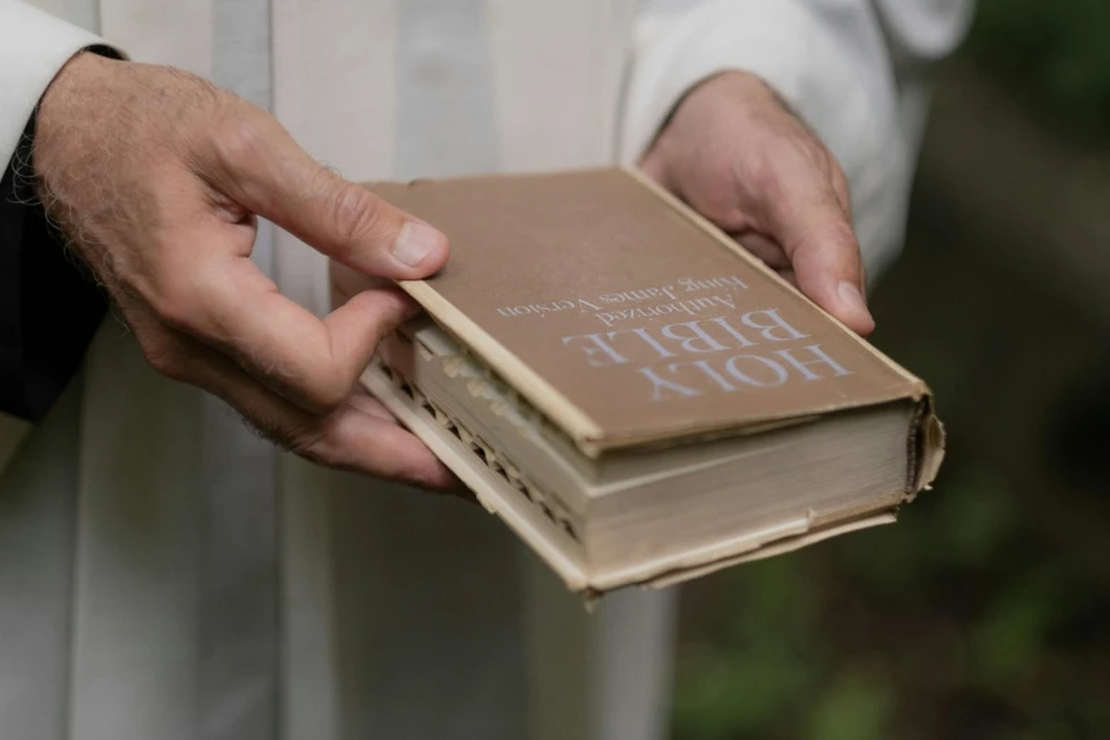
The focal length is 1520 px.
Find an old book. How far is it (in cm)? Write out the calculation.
Pixel: (638, 382)
Opposite edges: (336, 267), (910, 496)
Size in the image = sqrt((910 - 336)^2 + (496 - 267)^2) = 618 px
Physical size ≈ 19.5 cm
Depth = focal length * physical size / size in the image = 1520 * 19.5 / 618 = 48.0 cm
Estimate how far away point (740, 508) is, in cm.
46.9
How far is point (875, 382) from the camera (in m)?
0.477
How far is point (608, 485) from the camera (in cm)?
44.0
